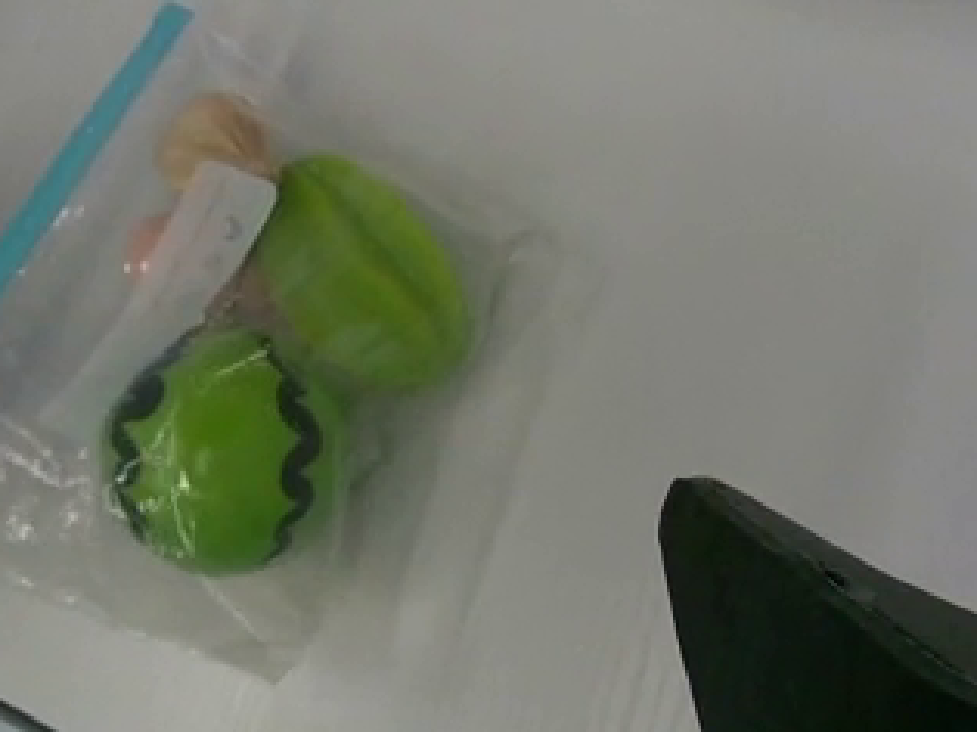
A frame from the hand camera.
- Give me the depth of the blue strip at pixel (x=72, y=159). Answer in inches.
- It's about 18.1 inches away.
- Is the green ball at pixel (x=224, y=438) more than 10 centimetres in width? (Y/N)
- N
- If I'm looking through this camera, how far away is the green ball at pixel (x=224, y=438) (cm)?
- Somewhere near 37.9 centimetres.
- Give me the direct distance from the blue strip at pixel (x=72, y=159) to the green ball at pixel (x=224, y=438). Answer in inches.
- I'd say 5.6 inches.
